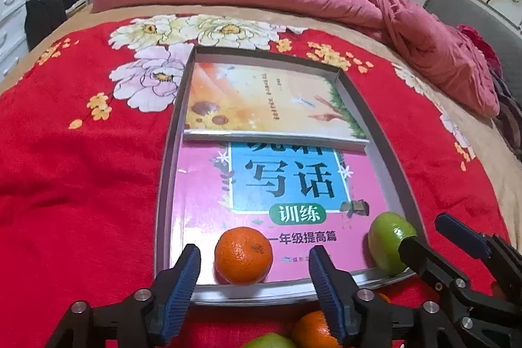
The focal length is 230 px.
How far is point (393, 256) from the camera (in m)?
0.155
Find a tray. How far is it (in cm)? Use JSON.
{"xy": [164, 203], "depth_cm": 15.6}
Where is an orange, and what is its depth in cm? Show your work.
Position in the image: (244, 260)
Edge pixels: (214, 255), (273, 255)
Span in pixels = 273 - 214 = 59 px
Actual span ~ 3.8 cm
Depth = focal length * actual span / span in pixels = 230 * 3.8 / 59 = 14.8 cm
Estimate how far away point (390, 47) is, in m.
0.555
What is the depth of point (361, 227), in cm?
19.9
